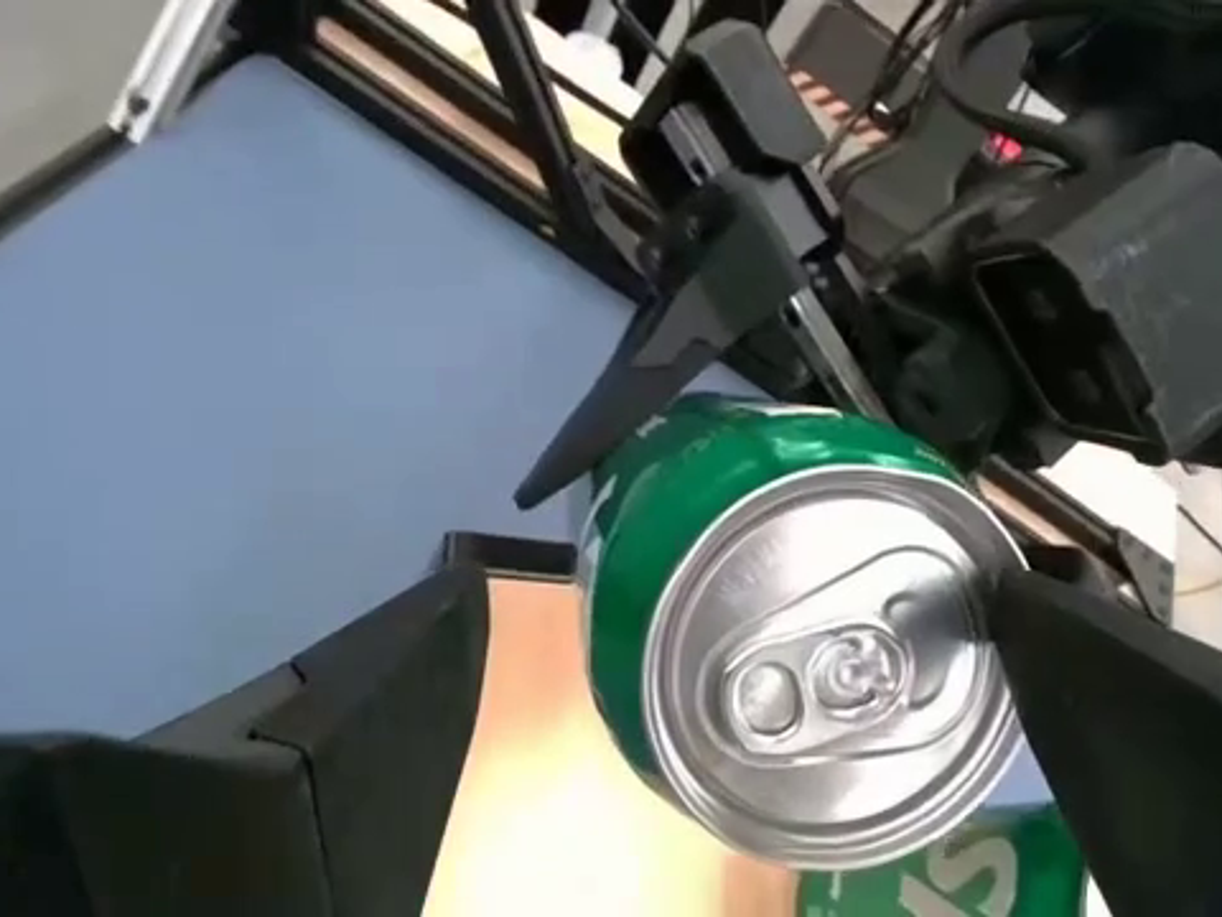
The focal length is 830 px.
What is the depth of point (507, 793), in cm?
25.0
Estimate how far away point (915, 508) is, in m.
0.12
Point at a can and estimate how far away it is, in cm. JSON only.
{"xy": [795, 551], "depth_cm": 12.0}
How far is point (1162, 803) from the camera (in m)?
0.08
